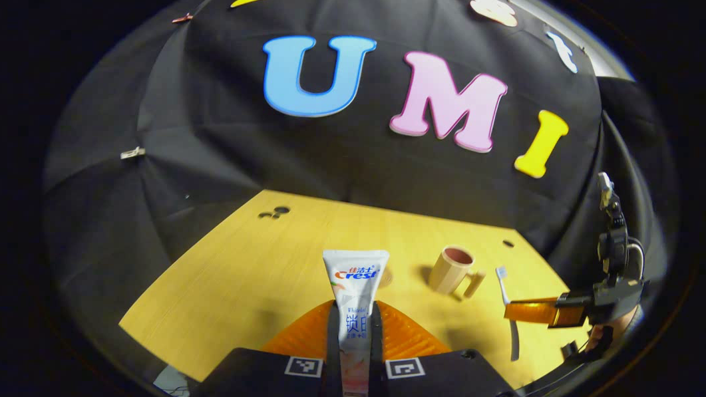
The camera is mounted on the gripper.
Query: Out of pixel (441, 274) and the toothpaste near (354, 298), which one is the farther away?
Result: Pixel (441, 274), I'd say.
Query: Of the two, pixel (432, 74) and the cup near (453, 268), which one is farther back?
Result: The more distant is pixel (432, 74).
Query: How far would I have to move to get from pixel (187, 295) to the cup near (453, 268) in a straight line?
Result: It comes to 53.3 cm.
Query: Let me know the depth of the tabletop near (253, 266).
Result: 41.4 cm or so.
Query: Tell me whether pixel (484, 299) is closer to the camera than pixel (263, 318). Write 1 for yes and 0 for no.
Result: 0
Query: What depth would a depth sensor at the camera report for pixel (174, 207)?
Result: Approximately 58.1 cm.
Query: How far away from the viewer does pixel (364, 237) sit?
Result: I'd say 61.8 cm.
